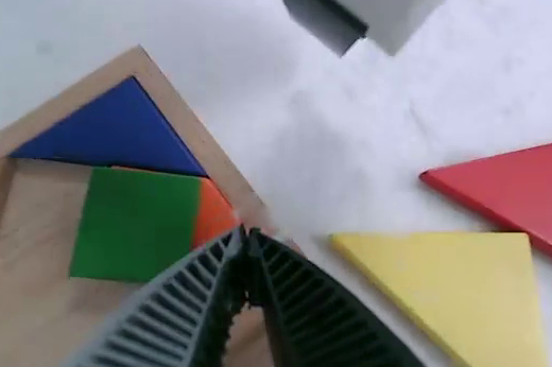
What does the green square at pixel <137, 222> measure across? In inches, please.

1.4 inches

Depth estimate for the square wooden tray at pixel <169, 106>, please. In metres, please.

Maybe 0.175 metres.

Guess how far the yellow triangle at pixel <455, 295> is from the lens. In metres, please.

It's roughly 0.160 metres from the lens.

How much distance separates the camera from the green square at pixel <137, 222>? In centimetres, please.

Looks like 15.2 centimetres.

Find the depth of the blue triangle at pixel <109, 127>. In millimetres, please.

The depth is 171 millimetres.

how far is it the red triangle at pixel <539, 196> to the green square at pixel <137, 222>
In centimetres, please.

About 14.0 centimetres apart.

